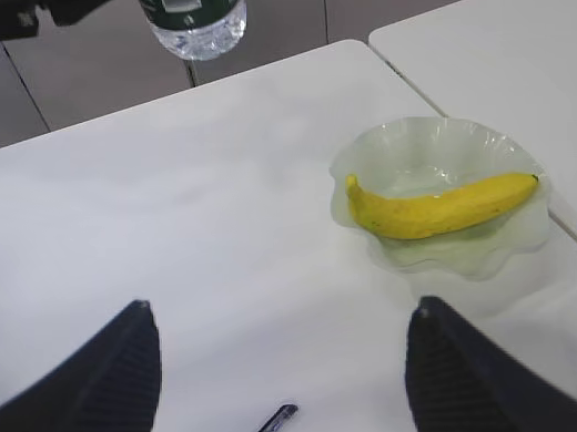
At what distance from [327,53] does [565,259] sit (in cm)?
46.9

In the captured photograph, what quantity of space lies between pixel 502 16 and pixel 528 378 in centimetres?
89.3

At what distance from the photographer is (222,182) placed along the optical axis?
67.1 centimetres

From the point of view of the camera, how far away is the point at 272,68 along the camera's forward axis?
83.0 centimetres

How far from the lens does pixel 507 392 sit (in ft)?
0.27

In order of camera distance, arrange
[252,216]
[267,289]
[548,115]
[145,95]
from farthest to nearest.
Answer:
[145,95], [548,115], [252,216], [267,289]

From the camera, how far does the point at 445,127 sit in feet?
2.03

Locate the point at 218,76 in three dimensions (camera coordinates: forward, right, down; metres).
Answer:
(1.568, -0.204, -0.404)

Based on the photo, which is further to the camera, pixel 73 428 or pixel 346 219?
pixel 346 219

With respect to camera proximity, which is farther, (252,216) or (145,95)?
(145,95)

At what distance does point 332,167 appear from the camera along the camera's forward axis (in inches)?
23.25

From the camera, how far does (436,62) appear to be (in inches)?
31.30

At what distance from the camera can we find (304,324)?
1.721 feet

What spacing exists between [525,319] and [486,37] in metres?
0.49

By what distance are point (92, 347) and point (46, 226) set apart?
0.62 meters

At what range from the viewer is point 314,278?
558 mm

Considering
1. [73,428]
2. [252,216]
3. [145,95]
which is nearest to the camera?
[73,428]

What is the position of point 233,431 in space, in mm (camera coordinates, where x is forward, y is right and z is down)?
(463, -46, 180)

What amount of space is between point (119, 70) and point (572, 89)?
3.581 ft

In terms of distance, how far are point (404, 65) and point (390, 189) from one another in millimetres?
267

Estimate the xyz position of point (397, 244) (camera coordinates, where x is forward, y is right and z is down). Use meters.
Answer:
(0.573, 0.115, 0.030)

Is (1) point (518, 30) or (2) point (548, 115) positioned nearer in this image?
(2) point (548, 115)

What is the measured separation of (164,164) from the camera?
70.7cm
